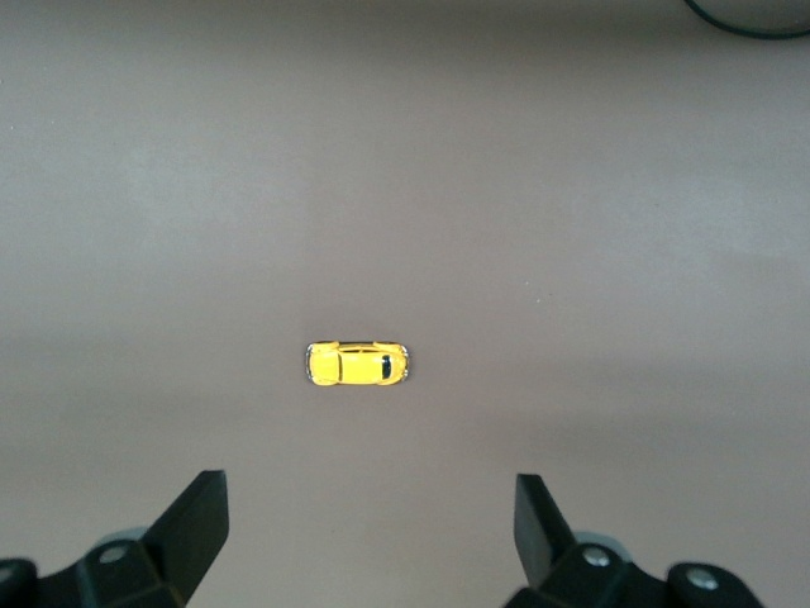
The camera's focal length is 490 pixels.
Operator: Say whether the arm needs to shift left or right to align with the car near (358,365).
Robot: Left
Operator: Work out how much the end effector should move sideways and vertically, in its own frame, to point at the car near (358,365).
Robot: 3.8 centimeters to the left / 4.4 centimeters down
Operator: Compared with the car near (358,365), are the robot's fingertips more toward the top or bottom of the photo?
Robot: Bottom
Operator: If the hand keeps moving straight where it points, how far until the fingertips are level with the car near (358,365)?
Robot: About 35.1 centimeters
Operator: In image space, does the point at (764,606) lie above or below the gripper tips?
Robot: Below
